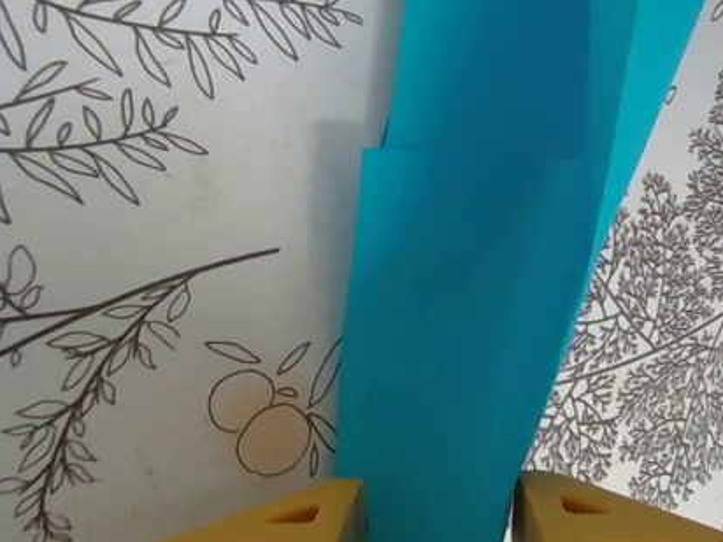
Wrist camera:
Operator: How far is pixel (157,183) from where the picture was taken in meters? Roughly is fine.
Robot: about 0.08 meters
Operator: Depth of pixel (199,78) from the viewer in meters? Roughly is fine.
Robot: about 0.08 meters
Operator: What is the distance between the camera and pixel (283,135) in meters? Roughly is fine.
Robot: about 0.09 meters
